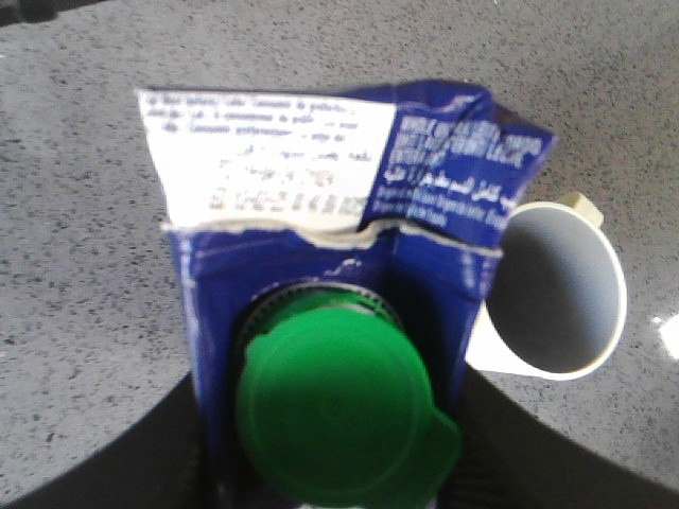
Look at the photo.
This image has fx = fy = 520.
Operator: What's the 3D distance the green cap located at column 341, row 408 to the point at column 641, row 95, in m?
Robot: roughly 0.441 meters
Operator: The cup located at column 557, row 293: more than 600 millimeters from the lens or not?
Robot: no
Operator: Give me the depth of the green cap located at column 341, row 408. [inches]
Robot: roughly 3.0 inches
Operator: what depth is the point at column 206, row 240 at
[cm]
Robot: roughly 7.1 centimeters
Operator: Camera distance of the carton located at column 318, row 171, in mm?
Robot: roughly 75 millimeters
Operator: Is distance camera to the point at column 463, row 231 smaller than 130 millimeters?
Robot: yes
